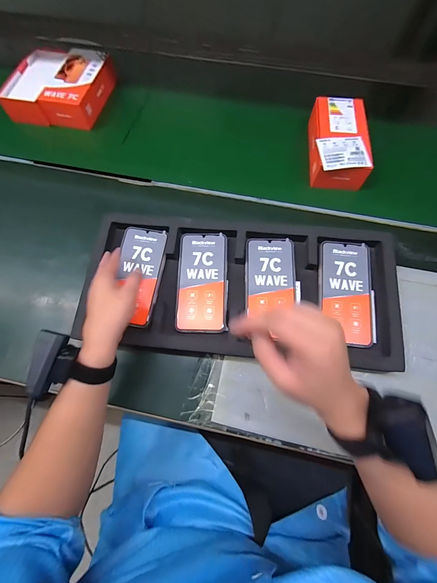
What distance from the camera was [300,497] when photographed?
0.454 meters

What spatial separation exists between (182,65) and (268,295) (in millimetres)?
582

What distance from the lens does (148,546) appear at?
0.328 m

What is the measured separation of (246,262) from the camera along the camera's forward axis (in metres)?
0.446

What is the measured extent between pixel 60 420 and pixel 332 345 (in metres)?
0.307

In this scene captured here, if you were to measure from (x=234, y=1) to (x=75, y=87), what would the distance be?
1049mm

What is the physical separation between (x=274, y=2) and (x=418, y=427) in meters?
1.664

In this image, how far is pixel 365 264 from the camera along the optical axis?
0.440 metres

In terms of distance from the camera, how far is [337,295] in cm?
42.7

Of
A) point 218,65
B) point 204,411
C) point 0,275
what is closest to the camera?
point 204,411

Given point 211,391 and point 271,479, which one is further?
point 271,479

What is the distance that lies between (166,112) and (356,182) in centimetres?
46.0

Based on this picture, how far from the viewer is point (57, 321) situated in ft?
1.469

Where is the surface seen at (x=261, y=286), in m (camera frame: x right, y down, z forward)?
(0.069, -0.007, 0.433)

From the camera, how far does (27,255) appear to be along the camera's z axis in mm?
499

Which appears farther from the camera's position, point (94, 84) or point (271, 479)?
point (94, 84)

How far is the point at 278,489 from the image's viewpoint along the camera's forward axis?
1.539ft

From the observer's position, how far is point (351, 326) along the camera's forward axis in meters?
0.411

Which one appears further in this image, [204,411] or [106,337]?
[204,411]

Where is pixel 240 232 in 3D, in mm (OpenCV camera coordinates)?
(36, -98, 454)

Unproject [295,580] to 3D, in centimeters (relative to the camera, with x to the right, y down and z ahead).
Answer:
(7.3, 27.4, 25.9)

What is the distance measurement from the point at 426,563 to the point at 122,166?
77.7 cm

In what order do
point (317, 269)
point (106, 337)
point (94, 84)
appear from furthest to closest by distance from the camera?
1. point (94, 84)
2. point (317, 269)
3. point (106, 337)
